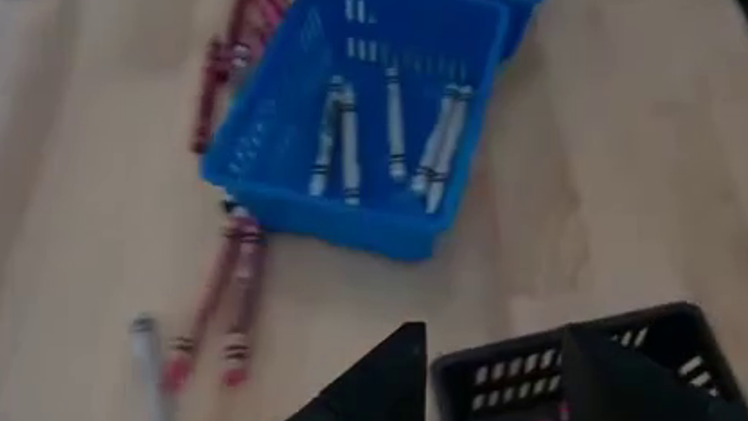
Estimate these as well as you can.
### Looking at this photo, what's the depth of the blue basket @ (432, 29)? Use cm.
33.6

### Relative to the gripper's current aim, how far over and up or down is the blue basket @ (432, 29)? Use cm.
left: 1.9, then up: 6.1

